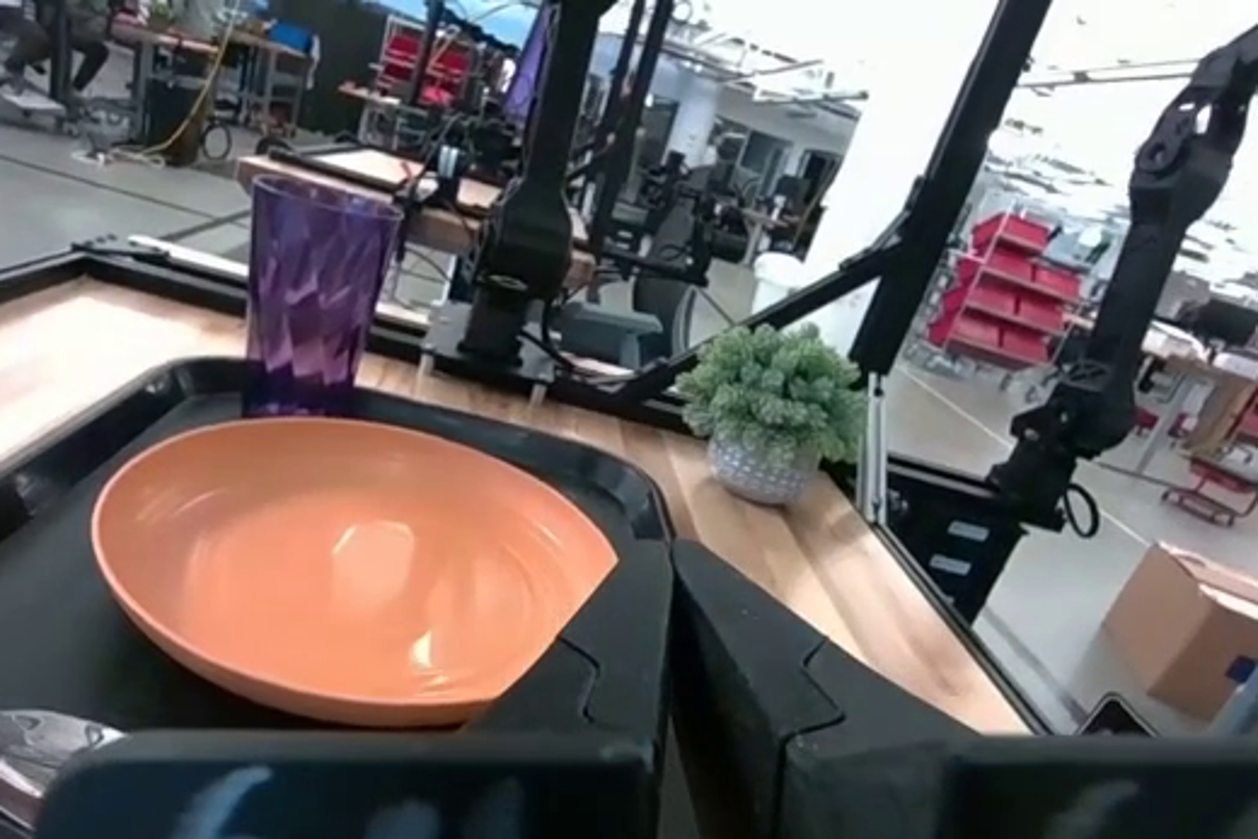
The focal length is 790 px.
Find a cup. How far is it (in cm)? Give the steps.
Pixel: (325, 230)
Endpoints: (250, 295), (375, 303)
Apparent span = sqrt((375 - 250)^2 + (303 - 295)^2) = 125 px
True span ≈ 7.6 cm
Depth = focal length * true span / apparent span = 790 * 7.6 / 125 = 48.0 cm
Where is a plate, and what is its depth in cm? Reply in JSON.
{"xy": [347, 564], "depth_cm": 40.5}
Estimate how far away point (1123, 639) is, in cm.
283.4
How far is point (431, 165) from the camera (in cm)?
158.1
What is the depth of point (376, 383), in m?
0.671
